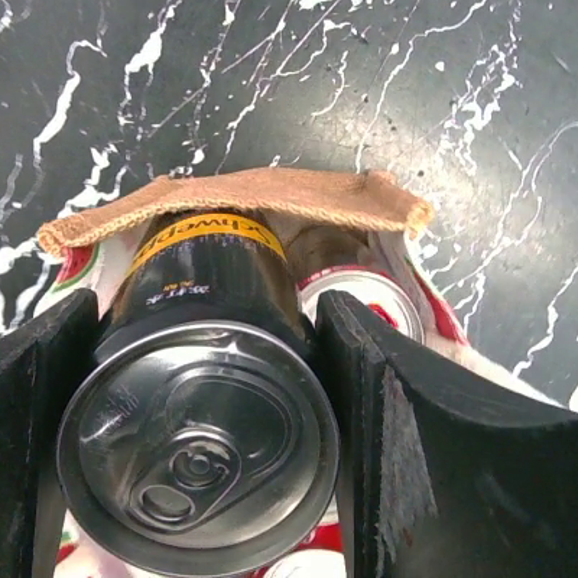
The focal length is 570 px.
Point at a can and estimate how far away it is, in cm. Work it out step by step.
Position in the image: (198, 437)
Edges: (60, 436), (308, 365)
Apparent size = √((308 − 60)² + (436 − 365)²) = 258 px
Physical size ≈ 4.9 cm
Distance = focal length × physical size / apparent size = 570 × 4.9 / 258 = 10.8 cm
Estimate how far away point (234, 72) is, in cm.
33.2
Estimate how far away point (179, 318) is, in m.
0.109
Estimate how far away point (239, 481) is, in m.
0.109
